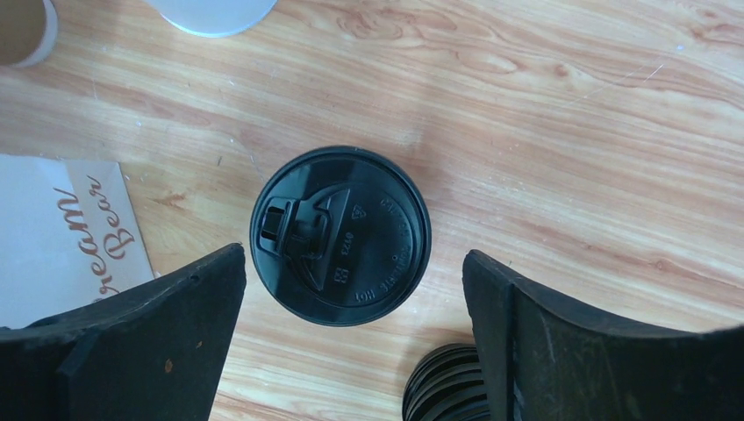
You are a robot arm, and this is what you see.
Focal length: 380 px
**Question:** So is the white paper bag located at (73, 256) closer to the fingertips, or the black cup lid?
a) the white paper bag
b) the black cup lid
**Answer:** b

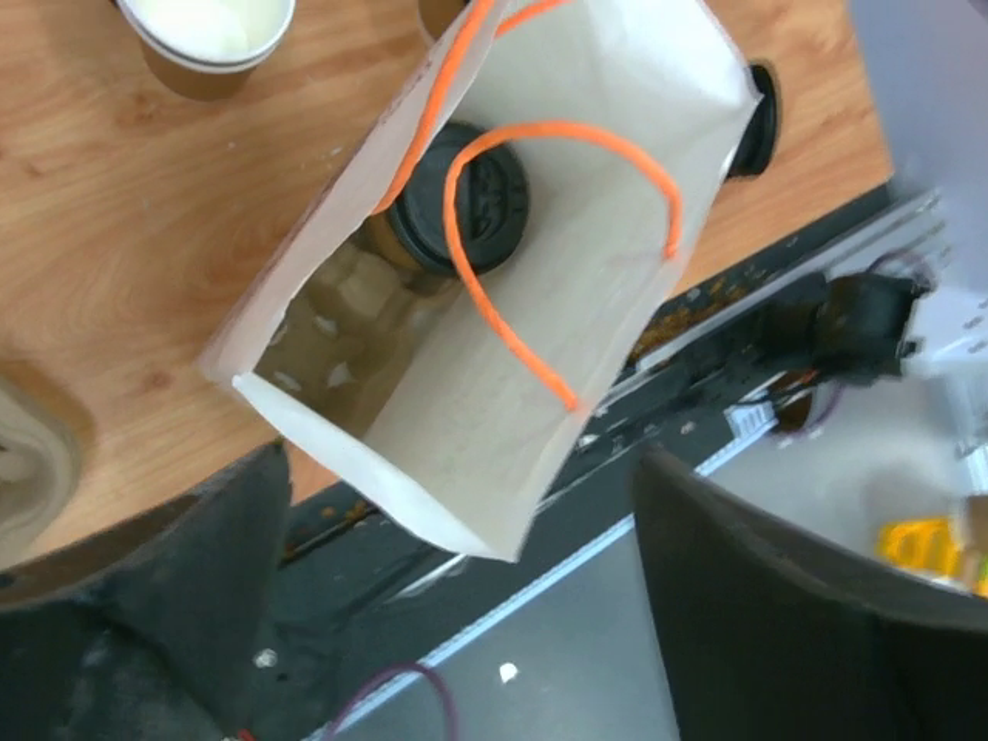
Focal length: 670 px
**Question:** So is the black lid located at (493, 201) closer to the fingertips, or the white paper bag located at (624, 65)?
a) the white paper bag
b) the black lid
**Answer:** a

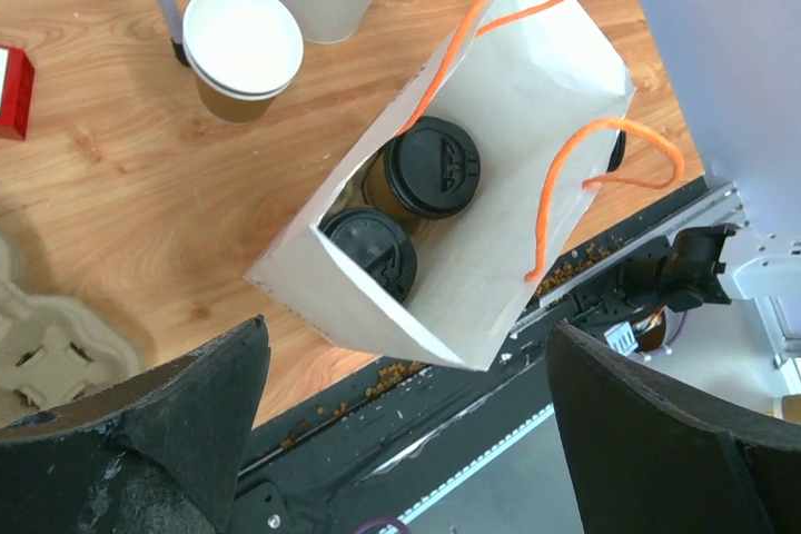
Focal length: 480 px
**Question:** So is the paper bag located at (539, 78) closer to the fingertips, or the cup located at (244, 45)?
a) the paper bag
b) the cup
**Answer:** a

